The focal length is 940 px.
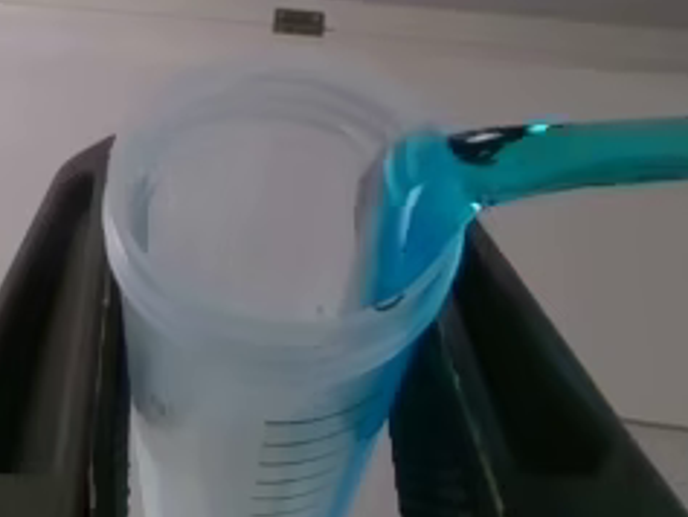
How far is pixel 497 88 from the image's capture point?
822 millimetres

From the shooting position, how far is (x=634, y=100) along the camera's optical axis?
0.83 meters

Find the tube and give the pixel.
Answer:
(233, 419)

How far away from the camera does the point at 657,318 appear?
96.1cm

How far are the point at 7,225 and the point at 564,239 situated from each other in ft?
1.77

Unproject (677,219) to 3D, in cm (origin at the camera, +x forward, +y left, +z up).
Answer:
(89.4, -28.5, 3.6)

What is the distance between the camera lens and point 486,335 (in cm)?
9.9

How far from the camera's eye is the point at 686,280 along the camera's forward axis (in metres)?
0.93

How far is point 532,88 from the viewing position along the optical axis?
822 mm

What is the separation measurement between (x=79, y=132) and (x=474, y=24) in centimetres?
36.4

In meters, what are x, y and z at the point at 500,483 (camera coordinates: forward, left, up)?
(0.082, -0.012, -0.018)

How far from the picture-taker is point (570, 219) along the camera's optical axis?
89.6 centimetres

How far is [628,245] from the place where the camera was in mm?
912

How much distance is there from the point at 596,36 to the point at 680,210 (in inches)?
6.85
